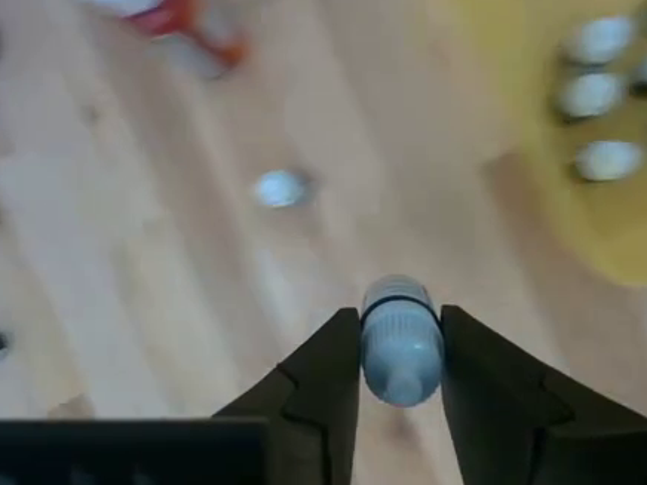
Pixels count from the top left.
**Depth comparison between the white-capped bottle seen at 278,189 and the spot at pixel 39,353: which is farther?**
The spot at pixel 39,353.

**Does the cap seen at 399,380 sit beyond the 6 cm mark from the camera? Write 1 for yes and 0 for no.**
1

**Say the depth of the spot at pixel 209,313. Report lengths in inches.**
11.1 in.

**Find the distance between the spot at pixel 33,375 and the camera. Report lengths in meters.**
0.303 m.

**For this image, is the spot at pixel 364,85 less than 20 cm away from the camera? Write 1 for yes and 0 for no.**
0

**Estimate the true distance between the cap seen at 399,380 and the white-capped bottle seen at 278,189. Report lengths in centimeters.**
15.4 cm.

